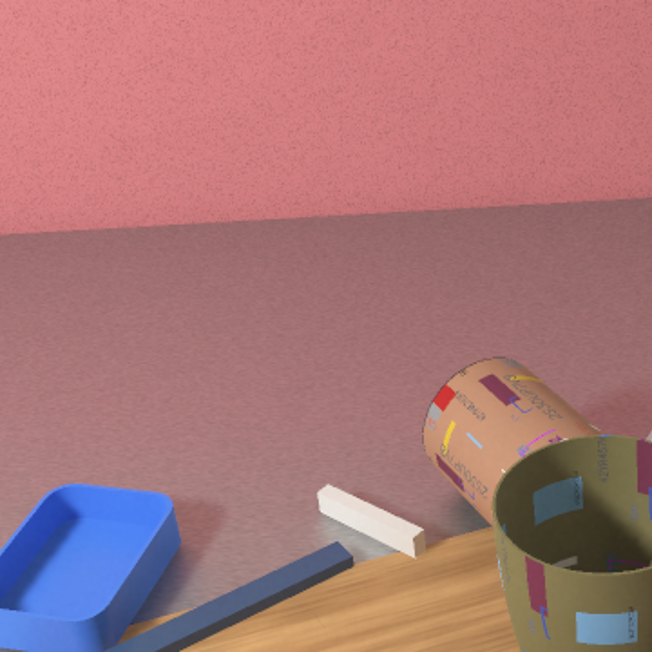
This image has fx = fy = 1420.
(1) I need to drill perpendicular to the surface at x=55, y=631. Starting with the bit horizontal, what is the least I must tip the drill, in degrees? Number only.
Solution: 0
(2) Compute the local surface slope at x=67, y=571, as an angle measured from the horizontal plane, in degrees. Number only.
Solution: 0
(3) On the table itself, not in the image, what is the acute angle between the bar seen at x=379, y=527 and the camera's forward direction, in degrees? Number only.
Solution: 42
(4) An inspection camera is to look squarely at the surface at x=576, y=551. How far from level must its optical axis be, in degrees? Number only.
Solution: 8
